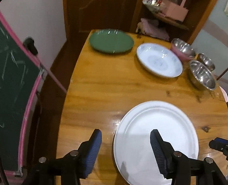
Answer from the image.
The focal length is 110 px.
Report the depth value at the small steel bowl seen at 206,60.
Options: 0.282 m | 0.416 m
0.416 m
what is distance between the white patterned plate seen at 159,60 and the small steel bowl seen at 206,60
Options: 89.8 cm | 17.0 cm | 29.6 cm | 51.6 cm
29.6 cm
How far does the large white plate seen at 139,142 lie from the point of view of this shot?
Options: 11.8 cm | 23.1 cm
23.1 cm
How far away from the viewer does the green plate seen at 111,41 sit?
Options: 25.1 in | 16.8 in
16.8 in
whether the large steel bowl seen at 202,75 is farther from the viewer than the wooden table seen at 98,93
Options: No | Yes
Yes
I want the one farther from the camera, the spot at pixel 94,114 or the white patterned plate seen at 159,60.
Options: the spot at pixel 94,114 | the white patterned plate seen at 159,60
the white patterned plate seen at 159,60
